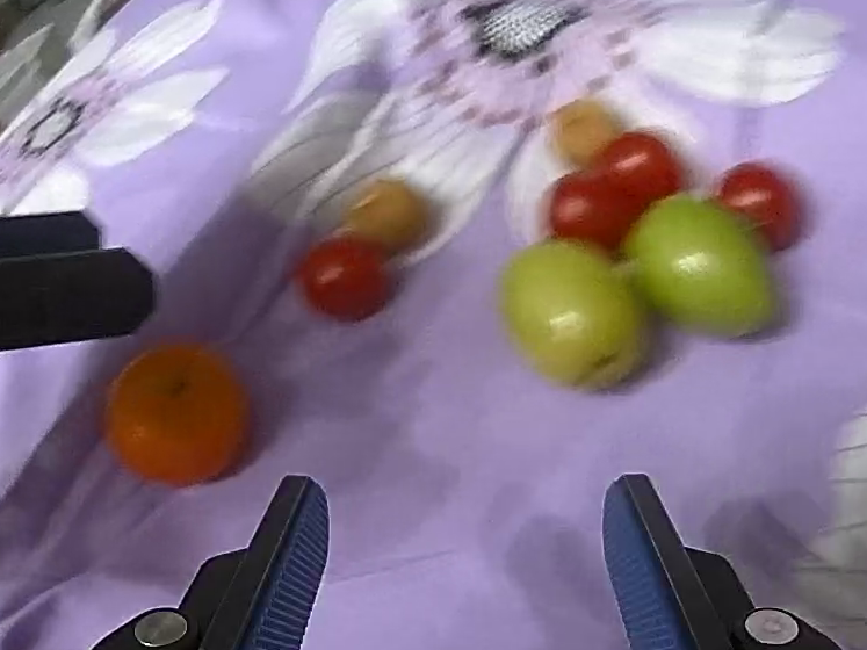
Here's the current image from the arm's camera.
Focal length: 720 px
Operator: Tap the green fruit at (x=575, y=315) on its side nearest the red tomato at (x=342, y=273). Does it scoot left or right as the camera sees it?
Robot: right
Operator: In image terms, which way, right or left, should the gripper shift to go from the orange at (x=174, y=404) over to the green fruit at (x=575, y=315)?
Robot: right
Operator: Would light from a torch held at the orange at (x=174, y=404) have to travel right or left across the picture to reach the red tomato at (x=342, y=273)?
Robot: right
Operator: Using screen coordinates where y increases downward, is the dy needed to move a cursor from the red tomato at (x=342, y=273) to the orange at (x=174, y=404) negative or positive?
Robot: positive
